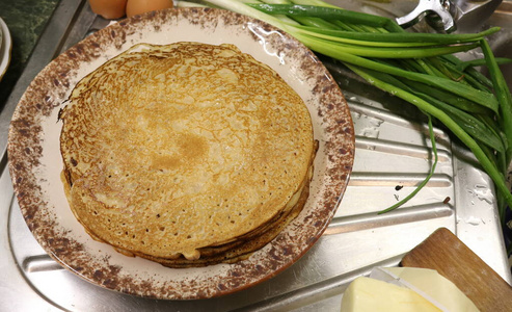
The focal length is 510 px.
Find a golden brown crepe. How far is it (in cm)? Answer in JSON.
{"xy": [186, 153], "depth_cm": 43.4}
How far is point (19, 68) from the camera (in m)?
0.569
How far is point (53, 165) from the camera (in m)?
0.459
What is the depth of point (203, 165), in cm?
43.0
